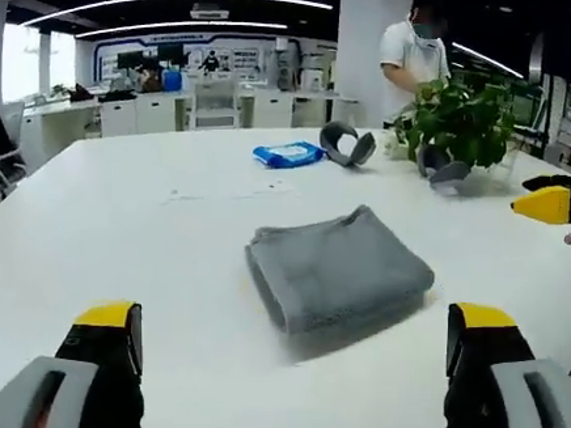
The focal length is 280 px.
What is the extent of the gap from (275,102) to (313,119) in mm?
1610

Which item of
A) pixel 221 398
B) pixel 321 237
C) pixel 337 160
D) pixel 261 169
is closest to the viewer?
pixel 221 398

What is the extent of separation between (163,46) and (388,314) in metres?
6.474

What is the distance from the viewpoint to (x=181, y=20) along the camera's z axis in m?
4.763

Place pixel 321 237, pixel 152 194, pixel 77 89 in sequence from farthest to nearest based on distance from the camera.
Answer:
pixel 77 89
pixel 152 194
pixel 321 237

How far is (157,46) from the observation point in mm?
4770

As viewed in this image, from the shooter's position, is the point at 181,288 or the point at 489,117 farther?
the point at 489,117

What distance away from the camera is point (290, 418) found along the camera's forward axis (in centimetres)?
17.8

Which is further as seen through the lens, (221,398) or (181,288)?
(181,288)

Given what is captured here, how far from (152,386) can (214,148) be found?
730mm

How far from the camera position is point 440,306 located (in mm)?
281

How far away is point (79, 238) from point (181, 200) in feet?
0.692

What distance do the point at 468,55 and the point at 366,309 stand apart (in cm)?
585.6

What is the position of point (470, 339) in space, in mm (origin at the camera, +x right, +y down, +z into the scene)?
(63, 47, 74)

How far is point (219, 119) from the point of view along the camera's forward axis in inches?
101.90

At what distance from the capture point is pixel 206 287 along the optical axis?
312mm

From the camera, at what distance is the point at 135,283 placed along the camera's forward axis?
299mm

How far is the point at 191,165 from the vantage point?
0.674 m

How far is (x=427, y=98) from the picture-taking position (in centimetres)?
70.8

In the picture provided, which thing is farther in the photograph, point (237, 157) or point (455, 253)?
point (237, 157)

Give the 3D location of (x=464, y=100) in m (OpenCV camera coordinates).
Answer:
(0.463, -0.285, 0.564)

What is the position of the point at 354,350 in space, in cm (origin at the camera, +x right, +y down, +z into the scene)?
(6.3, 13.3, 23.9)

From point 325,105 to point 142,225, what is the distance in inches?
161.24
